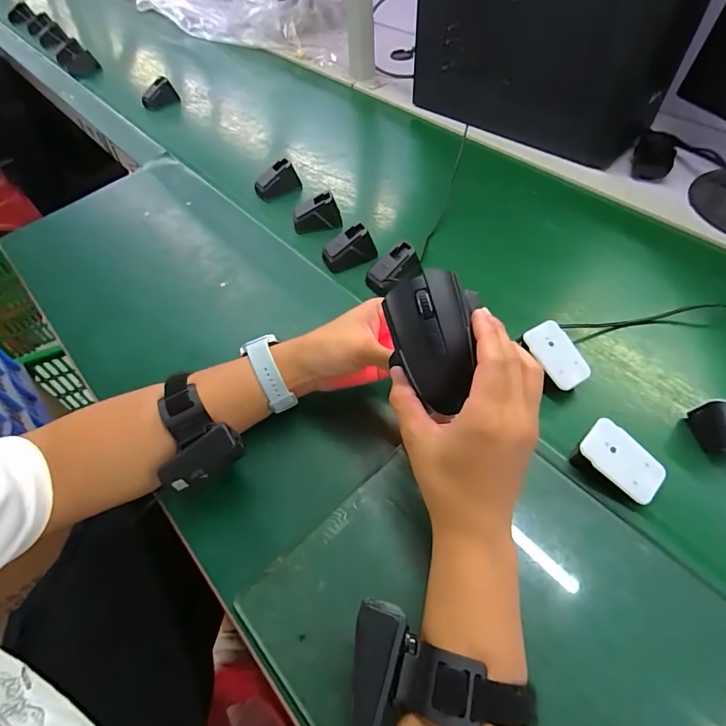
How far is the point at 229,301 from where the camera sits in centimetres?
55.7

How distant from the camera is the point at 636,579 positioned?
341 millimetres

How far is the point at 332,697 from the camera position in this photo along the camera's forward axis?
0.306 metres

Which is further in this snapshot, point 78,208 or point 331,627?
point 78,208

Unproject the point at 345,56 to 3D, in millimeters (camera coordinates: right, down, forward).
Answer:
(-42, -731, 1046)

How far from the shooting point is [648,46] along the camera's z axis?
2.118 feet

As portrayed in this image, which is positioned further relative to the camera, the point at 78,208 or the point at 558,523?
the point at 78,208

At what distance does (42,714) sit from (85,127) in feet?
3.323

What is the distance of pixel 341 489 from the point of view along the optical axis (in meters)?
0.419

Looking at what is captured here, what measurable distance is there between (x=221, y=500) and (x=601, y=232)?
1.901 ft

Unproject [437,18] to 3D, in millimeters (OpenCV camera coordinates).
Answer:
(122, -563, 716)

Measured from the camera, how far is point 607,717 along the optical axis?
0.306 m

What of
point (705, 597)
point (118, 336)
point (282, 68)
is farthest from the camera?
point (282, 68)

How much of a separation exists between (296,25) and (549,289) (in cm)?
94.6

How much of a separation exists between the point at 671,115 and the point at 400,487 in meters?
0.808

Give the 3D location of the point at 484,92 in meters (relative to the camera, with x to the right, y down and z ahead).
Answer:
(0.204, -0.452, 0.734)

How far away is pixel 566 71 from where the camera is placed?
2.255ft

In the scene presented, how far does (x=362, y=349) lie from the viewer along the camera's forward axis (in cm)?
37.5

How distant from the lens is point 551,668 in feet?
1.087

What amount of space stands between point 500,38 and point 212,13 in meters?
0.893

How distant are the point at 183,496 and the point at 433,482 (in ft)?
0.820

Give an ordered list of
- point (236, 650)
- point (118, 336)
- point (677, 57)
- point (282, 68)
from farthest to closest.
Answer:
point (282, 68)
point (236, 650)
point (677, 57)
point (118, 336)

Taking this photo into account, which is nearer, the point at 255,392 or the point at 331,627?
the point at 331,627
